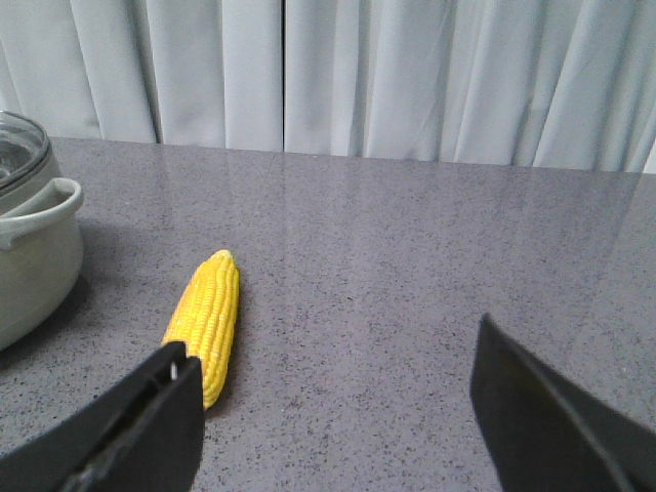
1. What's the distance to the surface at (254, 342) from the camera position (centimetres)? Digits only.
42.7
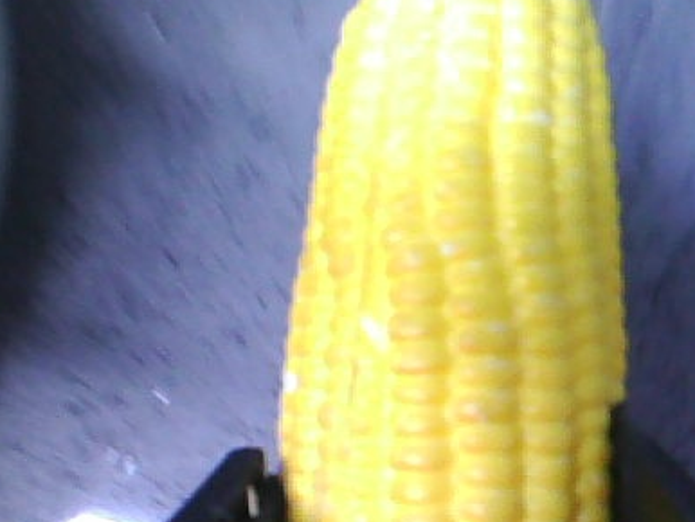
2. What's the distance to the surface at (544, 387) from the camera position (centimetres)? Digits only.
9.6
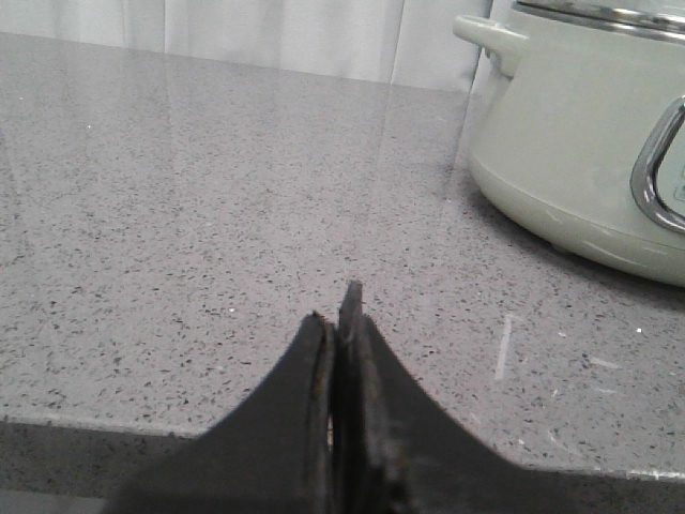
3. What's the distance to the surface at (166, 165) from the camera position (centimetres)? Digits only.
38.6
